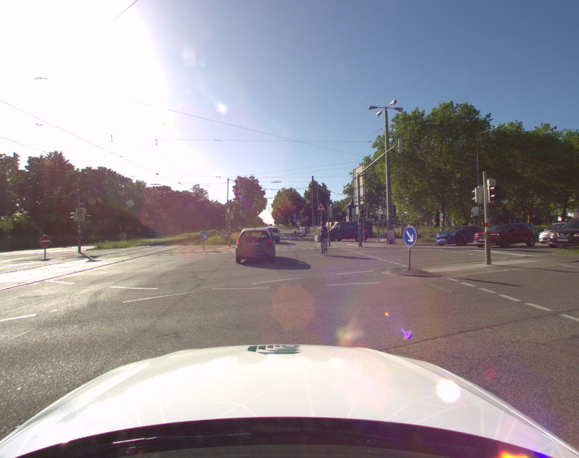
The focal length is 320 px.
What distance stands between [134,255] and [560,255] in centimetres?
1981

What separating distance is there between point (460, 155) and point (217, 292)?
132 ft

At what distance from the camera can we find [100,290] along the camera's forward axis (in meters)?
7.65

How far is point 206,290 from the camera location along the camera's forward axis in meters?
7.37

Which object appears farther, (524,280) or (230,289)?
(524,280)

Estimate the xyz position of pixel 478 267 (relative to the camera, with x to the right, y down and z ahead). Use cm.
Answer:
(594, 122, 1058)

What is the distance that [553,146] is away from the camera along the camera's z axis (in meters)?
44.7

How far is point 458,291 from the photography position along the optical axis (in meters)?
7.10

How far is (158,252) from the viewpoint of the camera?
61.4ft

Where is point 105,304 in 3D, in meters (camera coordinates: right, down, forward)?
(-3.72, 1.49, 6.16)

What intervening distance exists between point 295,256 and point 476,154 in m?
35.3

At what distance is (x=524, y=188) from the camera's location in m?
43.3

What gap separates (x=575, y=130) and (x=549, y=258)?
198 ft

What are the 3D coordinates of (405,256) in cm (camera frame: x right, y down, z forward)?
(527, 123, 1509)

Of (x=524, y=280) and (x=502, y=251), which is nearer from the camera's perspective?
(x=524, y=280)

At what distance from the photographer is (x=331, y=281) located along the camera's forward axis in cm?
835

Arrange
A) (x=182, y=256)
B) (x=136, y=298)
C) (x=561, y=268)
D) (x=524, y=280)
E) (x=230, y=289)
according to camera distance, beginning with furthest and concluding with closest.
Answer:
(x=182, y=256) > (x=561, y=268) > (x=524, y=280) > (x=230, y=289) > (x=136, y=298)

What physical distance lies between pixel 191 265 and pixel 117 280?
3.86 meters

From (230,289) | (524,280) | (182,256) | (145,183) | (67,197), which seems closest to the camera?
(230,289)

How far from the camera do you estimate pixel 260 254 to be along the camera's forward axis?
1266cm

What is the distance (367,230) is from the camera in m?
34.4

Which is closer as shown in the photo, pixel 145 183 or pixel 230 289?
pixel 230 289

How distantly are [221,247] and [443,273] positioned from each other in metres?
16.8
